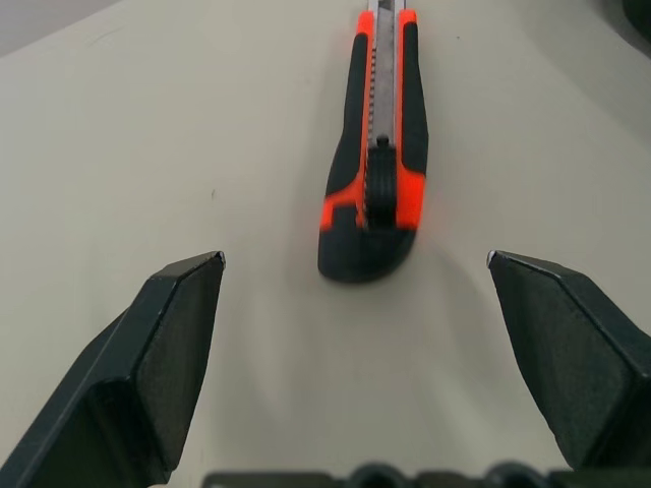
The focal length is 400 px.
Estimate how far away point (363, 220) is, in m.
0.149
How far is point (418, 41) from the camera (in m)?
0.195
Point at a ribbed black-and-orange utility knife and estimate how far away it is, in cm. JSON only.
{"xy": [376, 182], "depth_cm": 14.6}
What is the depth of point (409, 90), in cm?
16.8
